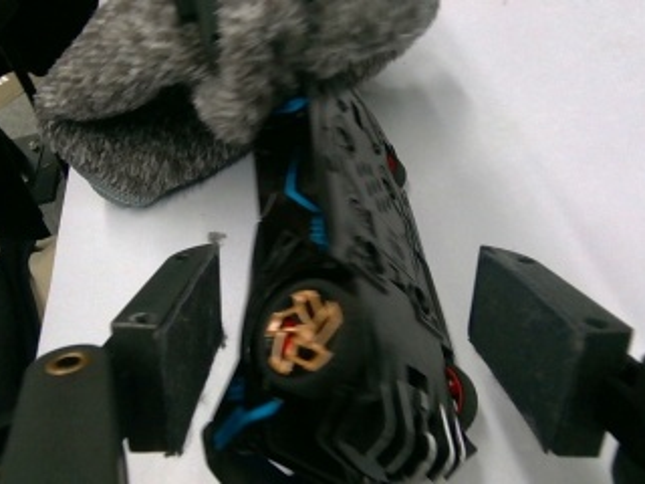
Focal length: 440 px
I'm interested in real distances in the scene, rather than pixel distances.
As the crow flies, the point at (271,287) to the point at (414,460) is 5.1 cm.
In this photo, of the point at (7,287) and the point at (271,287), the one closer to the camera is the point at (271,287).
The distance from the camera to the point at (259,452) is 9.2 cm.
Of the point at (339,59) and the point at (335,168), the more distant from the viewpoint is the point at (339,59).
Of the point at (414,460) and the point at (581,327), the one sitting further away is the point at (414,460).
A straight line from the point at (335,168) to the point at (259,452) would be 7.3 cm long.
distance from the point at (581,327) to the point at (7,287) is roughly 31.1 cm
